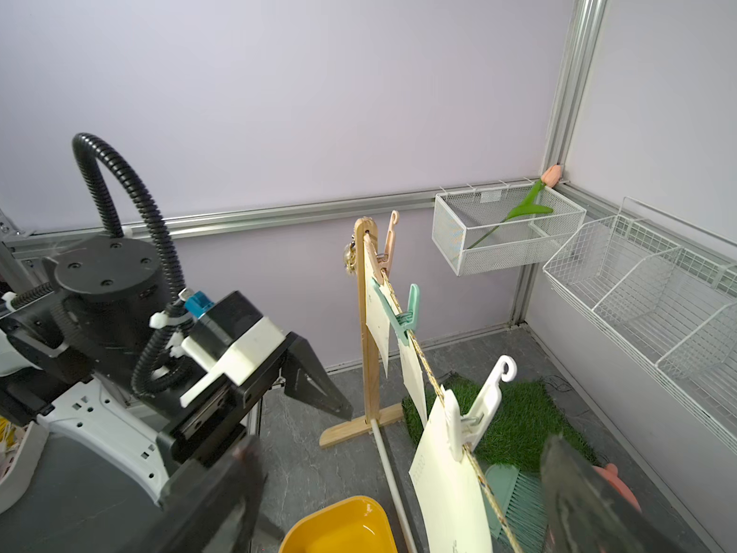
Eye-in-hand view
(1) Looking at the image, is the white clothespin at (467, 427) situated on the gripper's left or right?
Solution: Right.
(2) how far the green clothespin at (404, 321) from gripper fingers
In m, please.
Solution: 0.185m.
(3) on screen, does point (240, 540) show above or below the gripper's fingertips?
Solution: Below.
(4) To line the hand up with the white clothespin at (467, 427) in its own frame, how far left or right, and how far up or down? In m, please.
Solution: Right: 0.043m, down: 0.084m.
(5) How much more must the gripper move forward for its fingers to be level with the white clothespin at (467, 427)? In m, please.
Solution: 0.079m.
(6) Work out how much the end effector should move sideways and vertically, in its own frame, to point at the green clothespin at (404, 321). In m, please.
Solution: Right: 0.003m, down: 0.071m.
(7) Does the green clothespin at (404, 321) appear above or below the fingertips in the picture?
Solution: Above.
